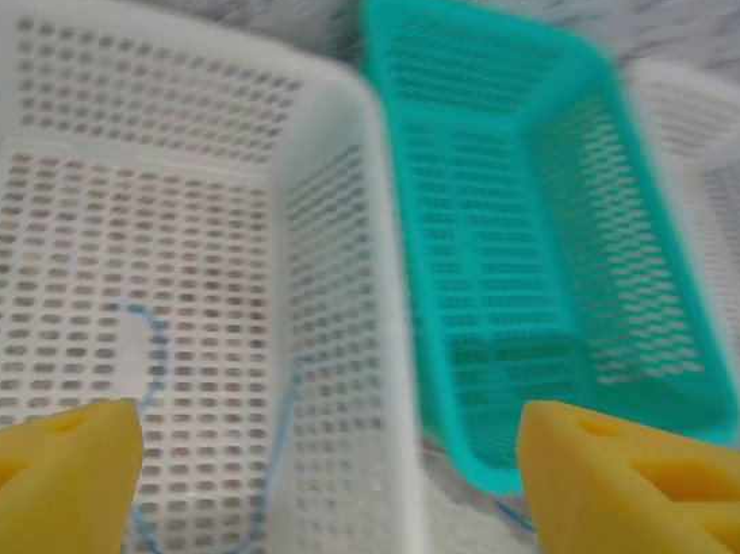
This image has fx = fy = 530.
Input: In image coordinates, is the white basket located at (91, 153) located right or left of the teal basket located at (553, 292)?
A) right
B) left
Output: B)
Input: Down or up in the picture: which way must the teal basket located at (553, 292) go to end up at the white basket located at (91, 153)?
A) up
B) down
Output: A)
